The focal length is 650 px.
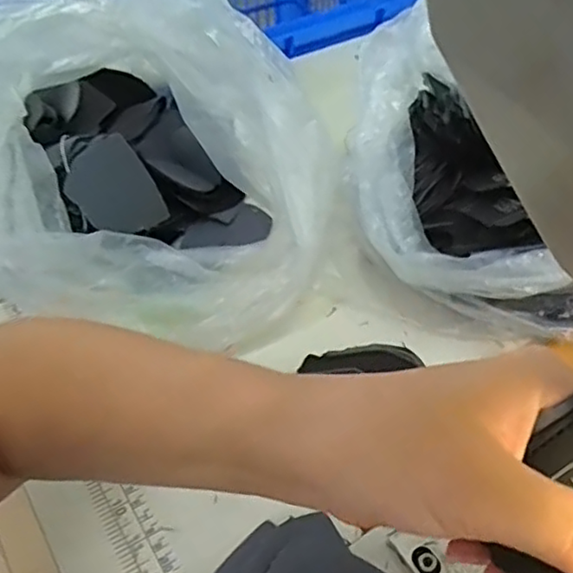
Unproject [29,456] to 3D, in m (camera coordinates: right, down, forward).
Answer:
(-0.115, 0.078, 0.299)

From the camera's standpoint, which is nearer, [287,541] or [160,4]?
[287,541]

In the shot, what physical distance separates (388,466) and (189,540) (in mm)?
226

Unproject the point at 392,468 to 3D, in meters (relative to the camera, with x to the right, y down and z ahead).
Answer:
(0.028, 0.049, 0.166)

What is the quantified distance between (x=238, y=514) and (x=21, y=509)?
31.34 inches

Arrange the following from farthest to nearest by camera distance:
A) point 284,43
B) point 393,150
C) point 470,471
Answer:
1. point 284,43
2. point 393,150
3. point 470,471

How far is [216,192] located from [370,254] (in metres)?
0.14

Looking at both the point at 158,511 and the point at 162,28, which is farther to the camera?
the point at 162,28

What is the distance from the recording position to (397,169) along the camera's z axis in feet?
1.43

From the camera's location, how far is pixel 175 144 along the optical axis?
0.57m

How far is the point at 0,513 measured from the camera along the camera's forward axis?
3.335 feet

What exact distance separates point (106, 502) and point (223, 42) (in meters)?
0.29

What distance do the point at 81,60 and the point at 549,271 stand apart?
0.35 meters

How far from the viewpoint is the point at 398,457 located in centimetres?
16.6

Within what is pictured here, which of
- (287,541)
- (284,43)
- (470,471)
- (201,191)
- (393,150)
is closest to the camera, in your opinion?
(470,471)

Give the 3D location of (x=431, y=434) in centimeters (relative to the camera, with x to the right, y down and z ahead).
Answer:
(3.8, 3.9, 16.4)

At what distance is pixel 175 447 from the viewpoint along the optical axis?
9.03 inches

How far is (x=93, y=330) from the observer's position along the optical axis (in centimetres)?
27.6

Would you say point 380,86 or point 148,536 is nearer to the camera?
point 148,536

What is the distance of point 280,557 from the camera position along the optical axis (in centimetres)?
32.7

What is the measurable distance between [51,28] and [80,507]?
30.3cm

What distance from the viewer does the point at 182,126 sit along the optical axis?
57.2 centimetres

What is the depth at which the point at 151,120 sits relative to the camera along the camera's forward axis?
0.57m
